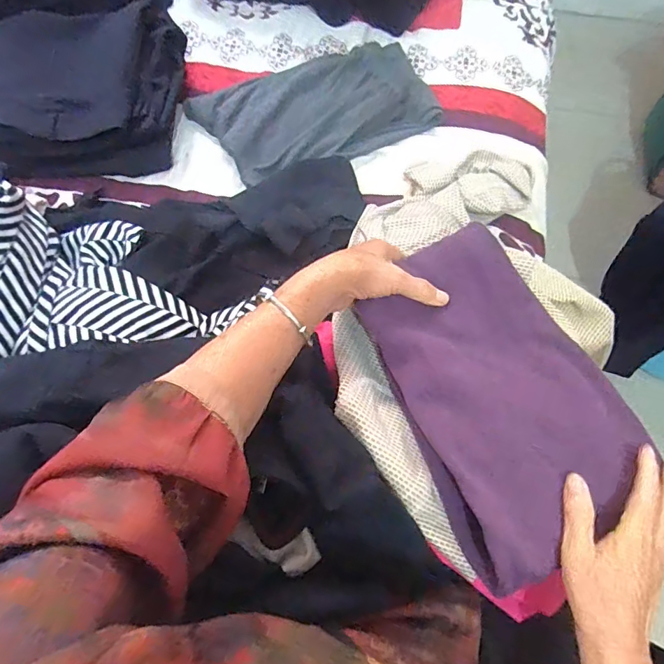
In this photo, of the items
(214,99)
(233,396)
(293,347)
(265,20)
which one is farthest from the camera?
(265,20)

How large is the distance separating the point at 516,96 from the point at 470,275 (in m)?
0.487

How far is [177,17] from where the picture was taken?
80.9cm

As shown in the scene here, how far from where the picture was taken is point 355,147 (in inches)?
27.52

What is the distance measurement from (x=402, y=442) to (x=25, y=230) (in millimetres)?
463

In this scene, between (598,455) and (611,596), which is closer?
(611,596)

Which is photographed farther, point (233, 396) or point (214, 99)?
point (214, 99)

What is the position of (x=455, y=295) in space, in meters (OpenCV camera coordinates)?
(0.121, -0.036, 0.450)

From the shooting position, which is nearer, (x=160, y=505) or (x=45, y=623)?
(x=45, y=623)

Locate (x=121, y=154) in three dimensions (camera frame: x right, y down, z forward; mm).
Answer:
(-313, -264, 679)

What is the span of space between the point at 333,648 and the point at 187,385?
0.603 ft

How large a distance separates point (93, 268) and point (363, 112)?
18.10 inches

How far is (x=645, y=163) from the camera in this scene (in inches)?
48.04

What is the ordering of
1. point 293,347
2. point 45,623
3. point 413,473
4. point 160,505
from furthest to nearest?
point 413,473
point 293,347
point 160,505
point 45,623

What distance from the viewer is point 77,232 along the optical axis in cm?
56.8

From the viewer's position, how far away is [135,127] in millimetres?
673

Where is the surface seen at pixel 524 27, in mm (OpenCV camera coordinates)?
(340, -537, 807)

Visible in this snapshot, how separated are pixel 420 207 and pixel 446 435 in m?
0.343

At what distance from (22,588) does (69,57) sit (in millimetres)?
721

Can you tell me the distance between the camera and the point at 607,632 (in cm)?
33.0

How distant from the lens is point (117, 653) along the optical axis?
0.624 ft

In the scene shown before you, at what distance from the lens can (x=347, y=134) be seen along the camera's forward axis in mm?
706

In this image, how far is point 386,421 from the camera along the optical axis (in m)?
0.422
